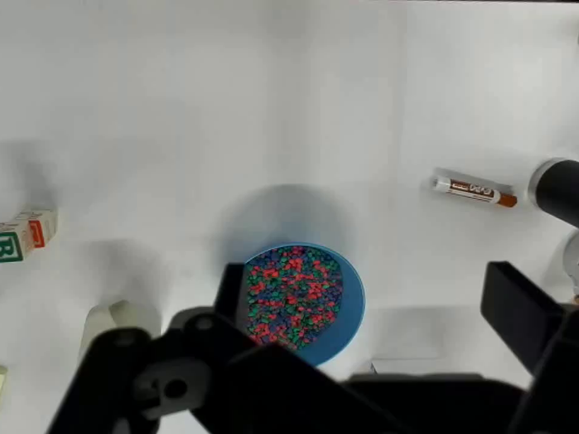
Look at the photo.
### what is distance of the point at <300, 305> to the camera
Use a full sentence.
The depth of the point at <300, 305> is 56.4 cm.

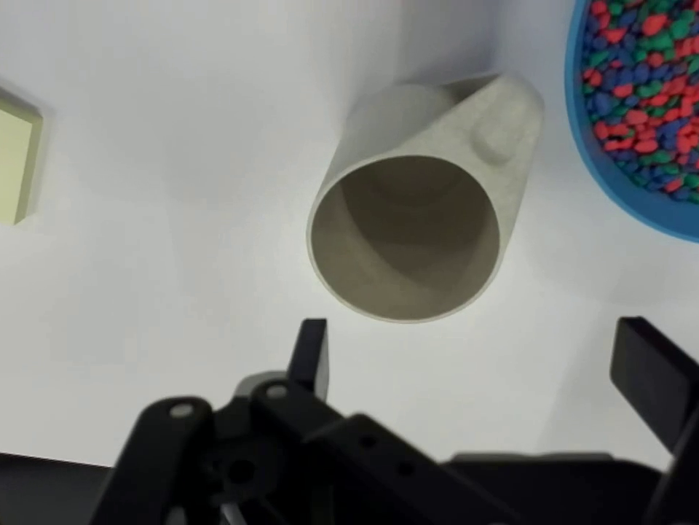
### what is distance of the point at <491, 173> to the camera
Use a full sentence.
The depth of the point at <491, 173> is 19.9 cm.

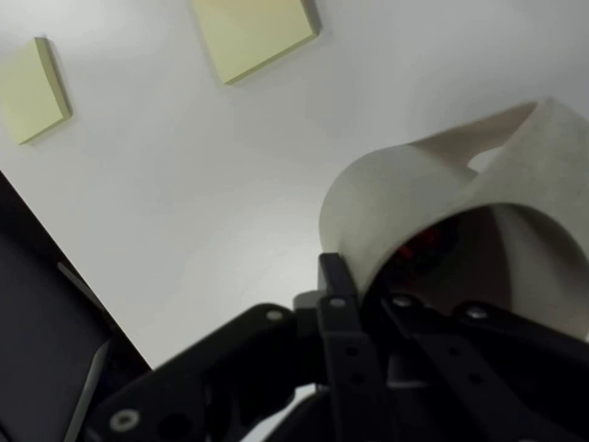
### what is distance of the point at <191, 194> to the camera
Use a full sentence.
The depth of the point at <191, 194> is 37.9 cm.

